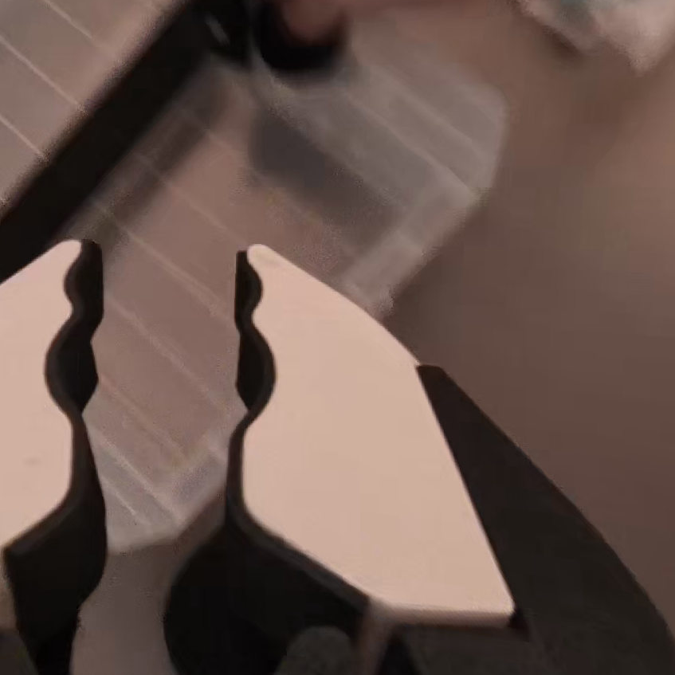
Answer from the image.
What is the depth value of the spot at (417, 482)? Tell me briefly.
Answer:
Somewhere near 82 millimetres.
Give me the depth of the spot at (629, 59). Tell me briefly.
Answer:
It's 360 millimetres away.
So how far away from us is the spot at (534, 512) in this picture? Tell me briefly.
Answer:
Maybe 82 millimetres.
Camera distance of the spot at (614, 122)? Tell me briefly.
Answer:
Roughly 360 millimetres from the viewpoint.
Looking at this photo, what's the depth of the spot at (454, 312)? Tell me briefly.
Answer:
Roughly 356 millimetres.
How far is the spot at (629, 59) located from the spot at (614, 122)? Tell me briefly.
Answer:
approx 33 millimetres
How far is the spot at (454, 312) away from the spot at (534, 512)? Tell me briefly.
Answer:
Roughly 279 millimetres in a straight line.
